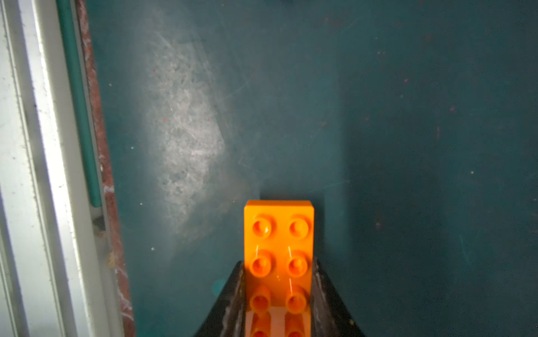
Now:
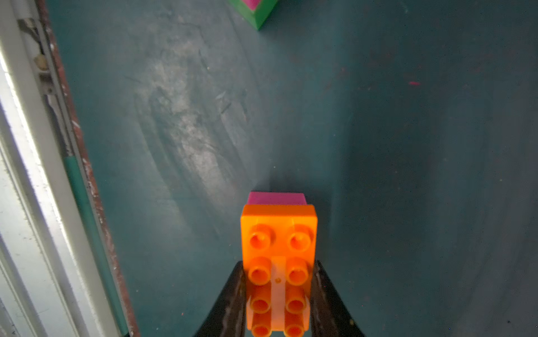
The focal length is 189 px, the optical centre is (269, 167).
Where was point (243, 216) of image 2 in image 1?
moved
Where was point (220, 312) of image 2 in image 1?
on the gripper
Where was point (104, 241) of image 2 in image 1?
[82, 21]
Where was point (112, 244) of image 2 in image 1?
[91, 18]
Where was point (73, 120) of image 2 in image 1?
out of view
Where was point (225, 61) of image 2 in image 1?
out of view
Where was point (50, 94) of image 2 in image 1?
out of view
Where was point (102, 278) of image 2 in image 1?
[75, 77]
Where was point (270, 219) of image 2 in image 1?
moved
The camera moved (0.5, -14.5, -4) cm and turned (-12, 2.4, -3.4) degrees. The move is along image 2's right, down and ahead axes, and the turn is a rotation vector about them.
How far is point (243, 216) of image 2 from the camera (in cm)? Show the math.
Same point in image 1: it moved, so can't triangulate
Depth ≈ 7.7 cm
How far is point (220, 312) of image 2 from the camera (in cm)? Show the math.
Same point in image 1: it moves with the camera, so can't triangulate
Depth ≈ 5.9 cm
